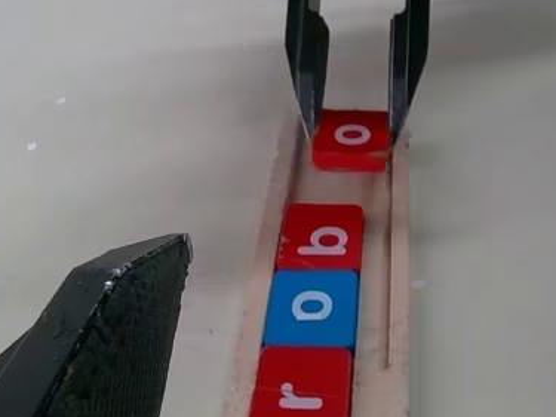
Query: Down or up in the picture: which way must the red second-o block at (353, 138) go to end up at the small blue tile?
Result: Down
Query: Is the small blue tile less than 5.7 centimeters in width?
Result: Yep
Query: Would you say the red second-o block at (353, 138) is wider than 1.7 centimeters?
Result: Yep
